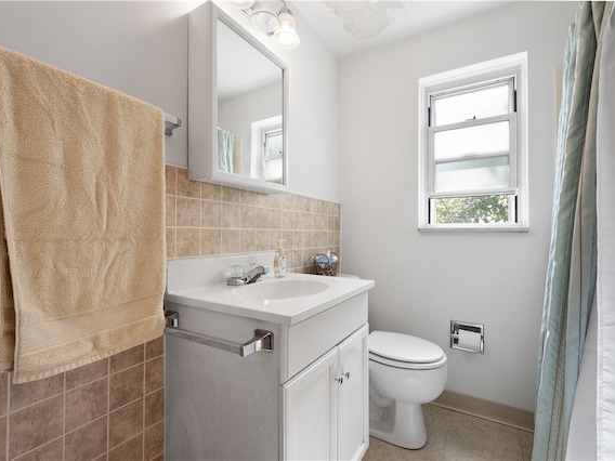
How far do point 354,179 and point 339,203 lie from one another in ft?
0.71

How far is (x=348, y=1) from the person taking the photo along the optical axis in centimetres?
172

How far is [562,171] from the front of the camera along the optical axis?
121 cm

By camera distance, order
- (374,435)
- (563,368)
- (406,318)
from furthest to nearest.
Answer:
(406,318), (374,435), (563,368)

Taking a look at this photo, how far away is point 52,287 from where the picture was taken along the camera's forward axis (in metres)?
0.63

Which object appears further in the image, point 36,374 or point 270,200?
point 270,200

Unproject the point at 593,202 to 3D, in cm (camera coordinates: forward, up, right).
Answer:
(108, 10, 102)

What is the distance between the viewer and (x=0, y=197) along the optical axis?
0.57 meters

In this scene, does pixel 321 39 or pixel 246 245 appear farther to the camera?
pixel 321 39

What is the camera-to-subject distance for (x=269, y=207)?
1.53 m

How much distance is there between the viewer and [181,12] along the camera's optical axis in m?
1.13

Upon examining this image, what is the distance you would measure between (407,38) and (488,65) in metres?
0.56

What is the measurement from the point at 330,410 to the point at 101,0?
1.56 m

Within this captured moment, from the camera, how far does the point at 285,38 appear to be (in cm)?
140

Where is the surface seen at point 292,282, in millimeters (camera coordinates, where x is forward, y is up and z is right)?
(1390, -249, -71)

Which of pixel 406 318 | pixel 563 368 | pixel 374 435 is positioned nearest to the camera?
pixel 563 368

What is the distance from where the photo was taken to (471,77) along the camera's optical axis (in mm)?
1951

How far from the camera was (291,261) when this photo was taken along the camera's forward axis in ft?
5.57

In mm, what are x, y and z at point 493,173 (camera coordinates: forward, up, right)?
(1889, 359, 1169)

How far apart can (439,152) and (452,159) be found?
0.10 metres

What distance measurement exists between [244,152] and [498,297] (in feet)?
5.44

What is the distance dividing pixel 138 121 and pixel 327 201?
1.41 metres
